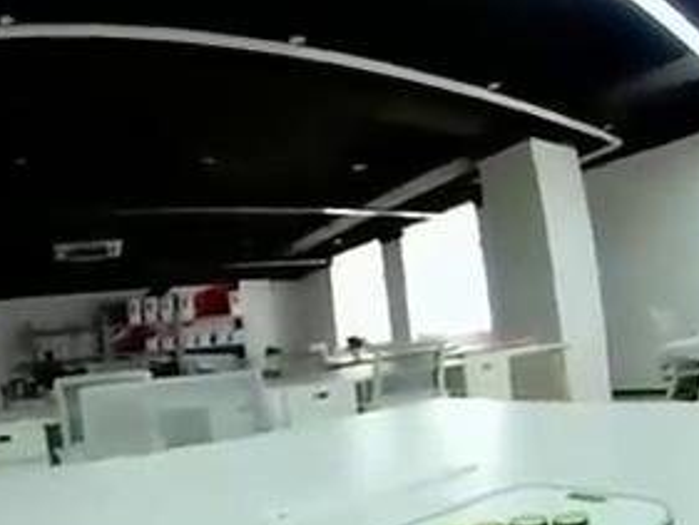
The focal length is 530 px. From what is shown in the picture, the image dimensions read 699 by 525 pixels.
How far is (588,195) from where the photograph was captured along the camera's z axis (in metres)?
5.325

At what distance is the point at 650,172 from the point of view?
4671 mm

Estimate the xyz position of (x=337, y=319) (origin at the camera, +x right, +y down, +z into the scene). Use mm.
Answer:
(-147, 668, 6145)

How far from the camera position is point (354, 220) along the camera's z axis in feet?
19.824

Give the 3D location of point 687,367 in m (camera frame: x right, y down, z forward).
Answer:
(1.661, 0.474, 2.160)

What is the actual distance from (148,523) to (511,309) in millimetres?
4560

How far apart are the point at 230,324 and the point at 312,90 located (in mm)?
3190

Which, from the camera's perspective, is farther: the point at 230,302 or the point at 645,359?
the point at 230,302

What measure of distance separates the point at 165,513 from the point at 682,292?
5.081 m

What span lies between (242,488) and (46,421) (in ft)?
6.087

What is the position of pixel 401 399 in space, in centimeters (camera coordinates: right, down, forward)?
(29.1, 76.4, 286.6)

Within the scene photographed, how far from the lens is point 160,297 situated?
5.889 metres

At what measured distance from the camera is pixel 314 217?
5950mm

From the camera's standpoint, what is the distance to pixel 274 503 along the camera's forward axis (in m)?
0.570

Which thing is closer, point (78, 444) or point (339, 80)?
point (78, 444)

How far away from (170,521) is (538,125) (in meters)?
4.689

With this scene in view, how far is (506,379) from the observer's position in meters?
3.434

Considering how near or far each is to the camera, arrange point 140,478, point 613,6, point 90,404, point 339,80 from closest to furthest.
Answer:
point 140,478, point 90,404, point 613,6, point 339,80

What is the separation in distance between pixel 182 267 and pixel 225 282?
554 millimetres

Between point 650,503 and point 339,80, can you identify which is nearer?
point 650,503

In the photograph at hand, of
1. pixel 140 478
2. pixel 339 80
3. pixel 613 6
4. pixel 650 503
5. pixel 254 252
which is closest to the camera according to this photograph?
pixel 650 503

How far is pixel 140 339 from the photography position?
561.7 cm

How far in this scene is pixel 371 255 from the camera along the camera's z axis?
629.1cm
